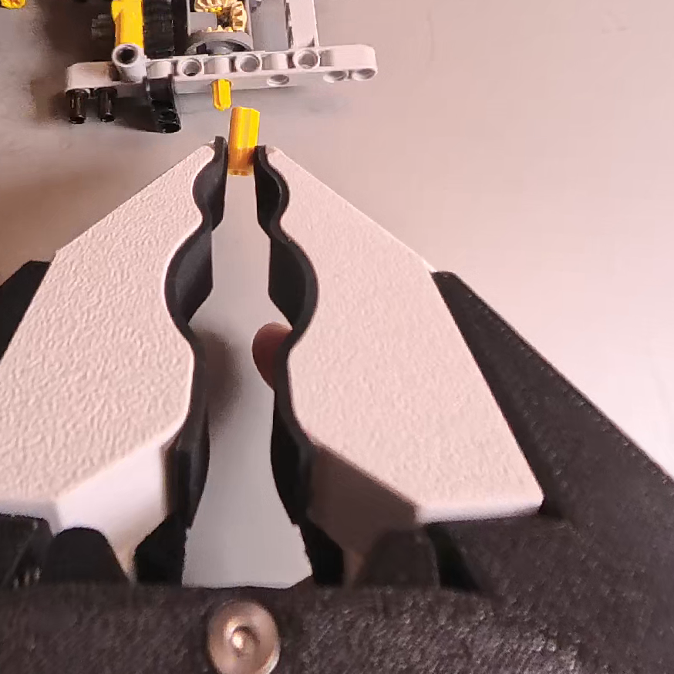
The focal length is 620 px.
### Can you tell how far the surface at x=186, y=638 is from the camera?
2.2 in.

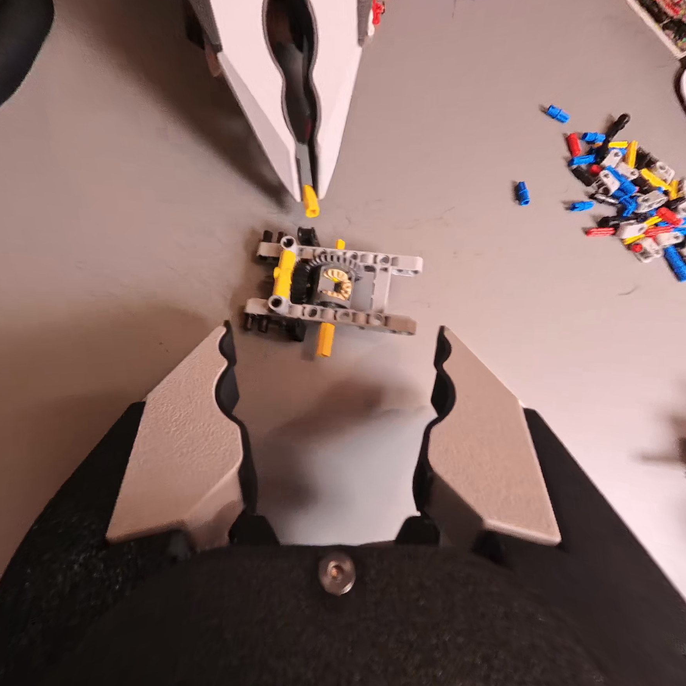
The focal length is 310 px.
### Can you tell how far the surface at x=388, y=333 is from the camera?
6.9 in.

